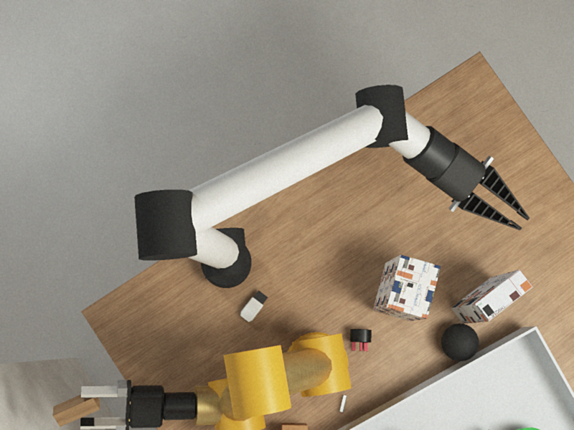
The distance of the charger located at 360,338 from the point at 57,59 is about 1.41 m.
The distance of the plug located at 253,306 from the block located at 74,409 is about 0.35 m.
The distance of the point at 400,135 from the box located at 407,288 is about 0.33 m.
